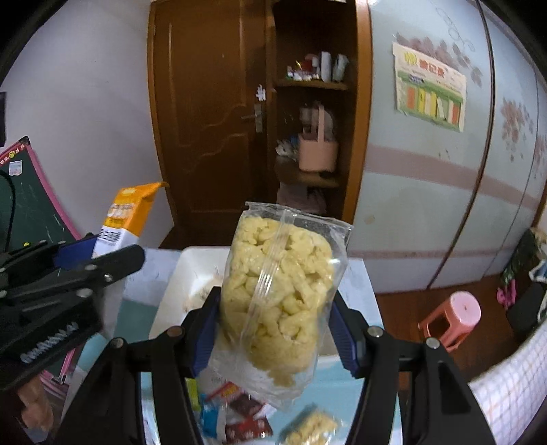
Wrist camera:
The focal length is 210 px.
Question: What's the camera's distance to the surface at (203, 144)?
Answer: approx. 133.4 cm

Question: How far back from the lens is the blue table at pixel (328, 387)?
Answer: approx. 27.6 cm

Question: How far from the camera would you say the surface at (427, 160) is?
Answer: approx. 68.4 cm

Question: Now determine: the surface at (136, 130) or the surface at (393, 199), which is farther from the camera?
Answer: the surface at (136, 130)

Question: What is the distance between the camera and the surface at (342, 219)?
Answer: approx. 87.3 cm

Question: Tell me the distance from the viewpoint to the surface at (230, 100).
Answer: approx. 114.1 cm

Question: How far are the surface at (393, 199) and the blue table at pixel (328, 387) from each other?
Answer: approx. 81.4 cm

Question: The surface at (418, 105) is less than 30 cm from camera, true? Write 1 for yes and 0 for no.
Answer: 0

